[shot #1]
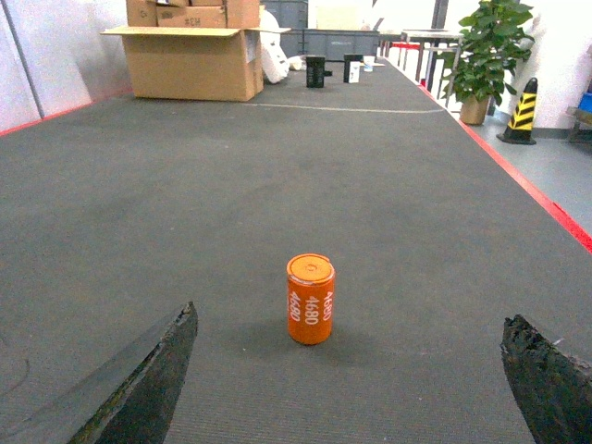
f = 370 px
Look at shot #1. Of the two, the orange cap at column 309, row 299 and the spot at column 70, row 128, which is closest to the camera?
The orange cap at column 309, row 299.

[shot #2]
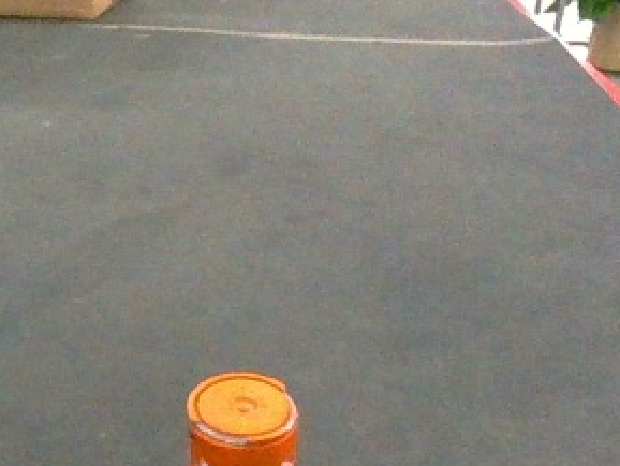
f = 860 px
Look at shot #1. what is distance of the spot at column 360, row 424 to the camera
About 29.5 centimetres.

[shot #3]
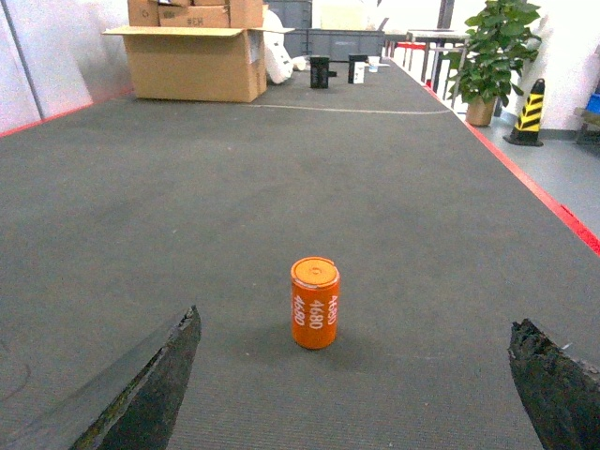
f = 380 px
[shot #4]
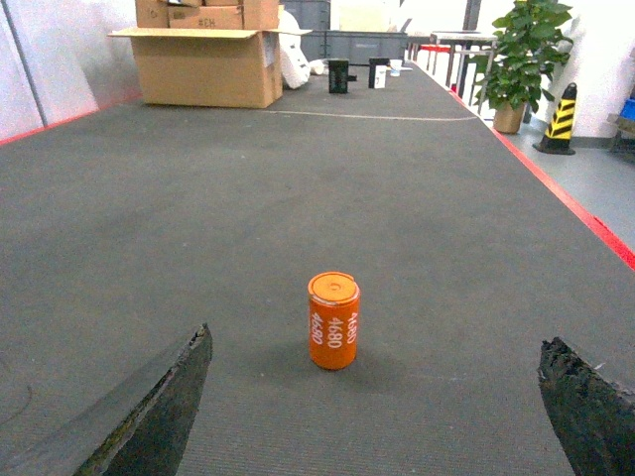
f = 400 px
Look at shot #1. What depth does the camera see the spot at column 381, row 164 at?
About 83.9 centimetres.

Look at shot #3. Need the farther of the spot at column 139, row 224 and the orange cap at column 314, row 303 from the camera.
The spot at column 139, row 224.

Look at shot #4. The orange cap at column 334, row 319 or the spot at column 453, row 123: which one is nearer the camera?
The orange cap at column 334, row 319.

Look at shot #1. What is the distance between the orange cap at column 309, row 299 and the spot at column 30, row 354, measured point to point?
About 27.3 centimetres.

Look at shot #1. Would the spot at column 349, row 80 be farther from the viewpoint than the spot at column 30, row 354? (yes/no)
Yes.

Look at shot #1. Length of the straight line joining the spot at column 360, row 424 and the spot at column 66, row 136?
About 105.6 centimetres.

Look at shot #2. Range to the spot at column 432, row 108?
About 104.7 centimetres.

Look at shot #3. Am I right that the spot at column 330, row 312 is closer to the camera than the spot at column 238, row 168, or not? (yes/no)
Yes.

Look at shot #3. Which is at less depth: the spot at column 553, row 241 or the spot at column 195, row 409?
The spot at column 195, row 409.

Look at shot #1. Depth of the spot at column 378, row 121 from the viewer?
About 117.1 centimetres.

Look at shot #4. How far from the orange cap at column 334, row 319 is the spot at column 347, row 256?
About 21.8 centimetres.

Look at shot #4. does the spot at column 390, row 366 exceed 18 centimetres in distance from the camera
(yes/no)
Yes.

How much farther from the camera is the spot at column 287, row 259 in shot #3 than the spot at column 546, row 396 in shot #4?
41.1 centimetres.

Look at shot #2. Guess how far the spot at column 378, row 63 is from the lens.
About 123.0 centimetres.

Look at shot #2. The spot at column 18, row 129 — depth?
About 89.8 centimetres.

